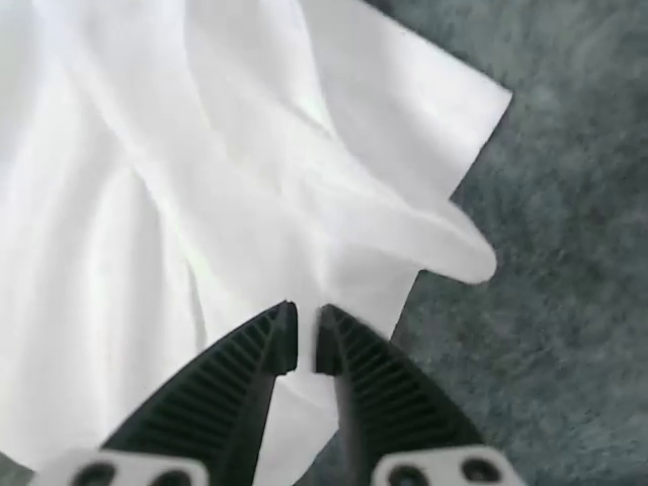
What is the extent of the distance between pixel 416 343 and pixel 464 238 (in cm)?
4.5

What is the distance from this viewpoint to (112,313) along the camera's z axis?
15.0 cm

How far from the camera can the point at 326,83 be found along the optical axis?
129mm

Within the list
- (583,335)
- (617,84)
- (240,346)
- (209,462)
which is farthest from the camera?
(583,335)

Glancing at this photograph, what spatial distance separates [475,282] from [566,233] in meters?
0.03

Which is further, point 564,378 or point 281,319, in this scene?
point 564,378

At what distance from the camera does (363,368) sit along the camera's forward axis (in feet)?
0.34

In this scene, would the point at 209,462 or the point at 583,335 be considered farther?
the point at 583,335

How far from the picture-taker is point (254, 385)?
98mm

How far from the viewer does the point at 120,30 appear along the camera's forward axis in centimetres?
12.2

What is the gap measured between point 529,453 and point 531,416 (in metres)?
0.02

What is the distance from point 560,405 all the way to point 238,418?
14.6 cm

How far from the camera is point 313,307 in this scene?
0.15 meters

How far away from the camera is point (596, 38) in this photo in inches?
4.93

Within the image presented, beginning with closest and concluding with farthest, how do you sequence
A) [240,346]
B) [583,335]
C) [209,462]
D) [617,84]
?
[209,462] → [240,346] → [617,84] → [583,335]

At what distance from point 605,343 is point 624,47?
10.3 cm

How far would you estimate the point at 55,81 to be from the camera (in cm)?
12.7

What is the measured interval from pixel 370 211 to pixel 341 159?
17 millimetres

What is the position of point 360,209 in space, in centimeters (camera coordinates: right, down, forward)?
(0.8, -1.0, 13.5)

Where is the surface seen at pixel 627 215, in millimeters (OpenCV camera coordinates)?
(94, -9, 147)

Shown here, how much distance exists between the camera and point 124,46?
123 millimetres

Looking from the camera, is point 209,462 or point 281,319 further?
point 281,319

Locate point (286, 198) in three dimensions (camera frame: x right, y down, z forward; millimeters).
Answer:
(-14, -13, 136)
